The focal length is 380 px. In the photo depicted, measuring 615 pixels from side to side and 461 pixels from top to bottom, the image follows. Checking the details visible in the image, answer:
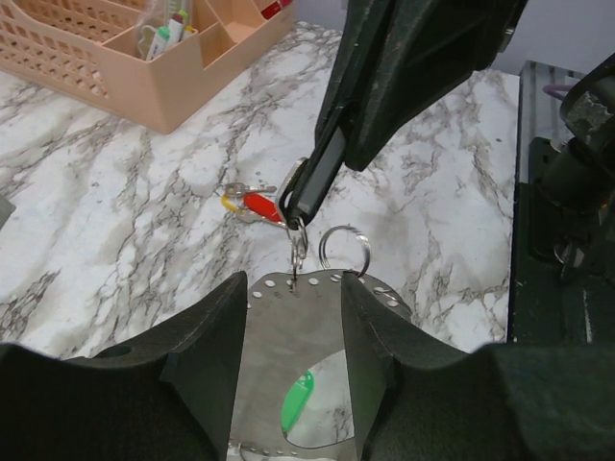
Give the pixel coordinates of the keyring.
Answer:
[301, 251]

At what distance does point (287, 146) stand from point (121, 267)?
0.730 ft

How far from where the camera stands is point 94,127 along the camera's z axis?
1.426ft

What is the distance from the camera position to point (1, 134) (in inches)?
16.32

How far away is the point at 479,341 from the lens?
1.019 ft

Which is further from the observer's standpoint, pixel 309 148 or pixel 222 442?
pixel 309 148

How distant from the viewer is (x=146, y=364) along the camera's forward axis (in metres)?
0.062

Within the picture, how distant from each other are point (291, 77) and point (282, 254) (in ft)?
0.991

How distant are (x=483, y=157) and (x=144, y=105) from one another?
0.401 metres

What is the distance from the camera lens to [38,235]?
0.339 m

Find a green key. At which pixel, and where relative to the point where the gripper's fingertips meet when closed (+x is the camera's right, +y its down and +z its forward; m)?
[296,403], offset (-0.003, 0.100, 0.115)

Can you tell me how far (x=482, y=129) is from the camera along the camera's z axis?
0.492 meters

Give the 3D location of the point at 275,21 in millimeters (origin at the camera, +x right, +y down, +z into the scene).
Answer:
(-53, -321, 561)

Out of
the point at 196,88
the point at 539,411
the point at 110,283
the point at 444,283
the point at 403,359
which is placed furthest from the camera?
the point at 196,88

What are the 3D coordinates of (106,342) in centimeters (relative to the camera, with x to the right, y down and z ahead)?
(-15.7, 8.2, 28.6)

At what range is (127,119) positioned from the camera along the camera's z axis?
0.446 m

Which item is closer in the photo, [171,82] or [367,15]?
[367,15]

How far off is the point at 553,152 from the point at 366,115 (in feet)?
1.454

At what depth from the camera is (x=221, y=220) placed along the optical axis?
36.6 centimetres
